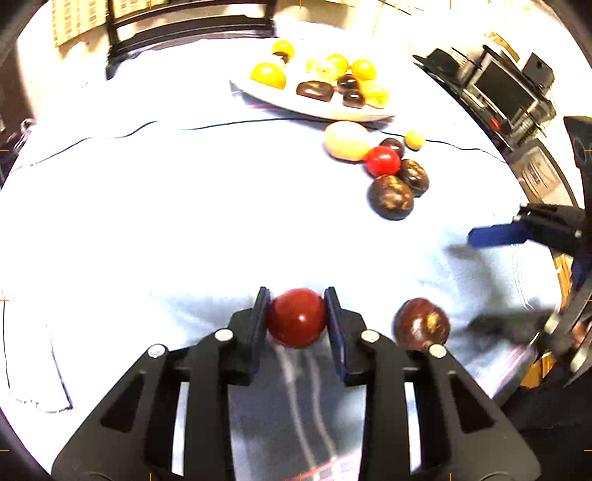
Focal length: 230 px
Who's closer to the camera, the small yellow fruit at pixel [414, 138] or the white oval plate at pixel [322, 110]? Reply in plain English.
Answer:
For the small yellow fruit at pixel [414, 138] versus the white oval plate at pixel [322, 110], closer to the camera is the white oval plate.
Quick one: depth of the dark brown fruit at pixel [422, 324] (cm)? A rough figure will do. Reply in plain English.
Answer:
The dark brown fruit at pixel [422, 324] is at a depth of 13 cm.
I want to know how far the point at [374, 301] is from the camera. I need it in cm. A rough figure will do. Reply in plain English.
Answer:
The point at [374, 301] has a depth from the camera of 15 cm.
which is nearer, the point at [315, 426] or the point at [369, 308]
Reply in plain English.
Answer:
When the point at [315, 426] and the point at [369, 308] are compared by distance to the camera, the closer is the point at [315, 426].
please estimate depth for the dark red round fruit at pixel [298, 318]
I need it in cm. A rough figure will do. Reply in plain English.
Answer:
The dark red round fruit at pixel [298, 318] appears at a camera distance of 10 cm.
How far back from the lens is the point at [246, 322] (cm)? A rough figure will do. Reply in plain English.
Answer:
The point at [246, 322] has a depth from the camera of 9 cm.
